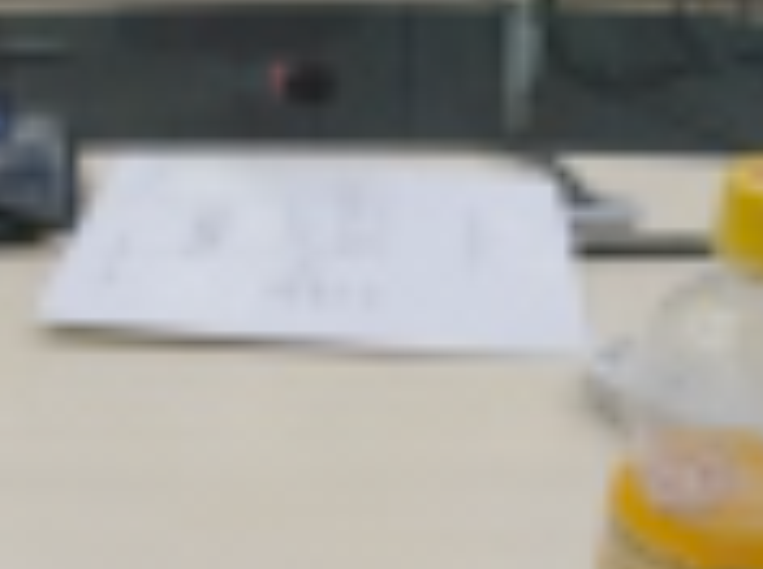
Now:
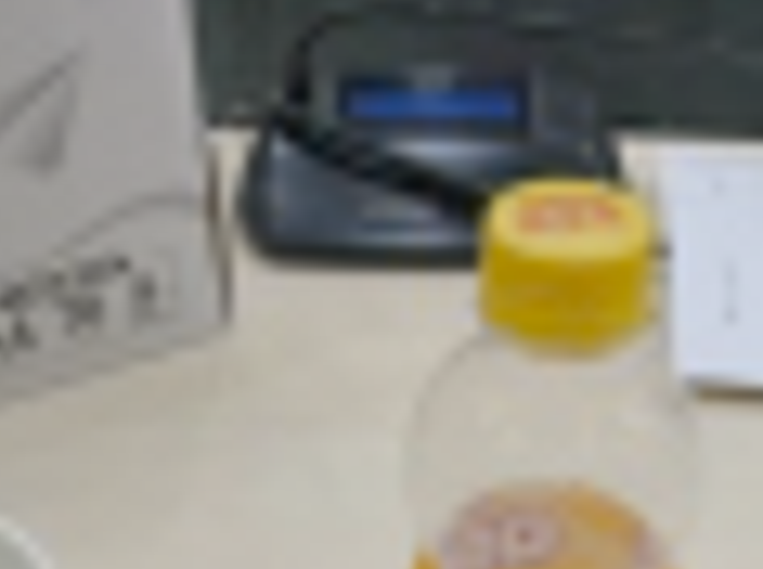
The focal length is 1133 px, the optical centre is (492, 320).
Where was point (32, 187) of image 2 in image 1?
out of view
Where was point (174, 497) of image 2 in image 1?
out of view
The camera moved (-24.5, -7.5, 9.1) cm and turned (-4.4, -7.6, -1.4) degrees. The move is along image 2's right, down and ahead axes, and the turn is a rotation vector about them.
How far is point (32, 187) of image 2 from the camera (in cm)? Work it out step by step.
Match in image 1: out of view, so can't triangulate
Estimated depth ≈ 43.8 cm
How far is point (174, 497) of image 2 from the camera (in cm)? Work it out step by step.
Match in image 1: out of view, so can't triangulate
Estimated depth ≈ 44.1 cm
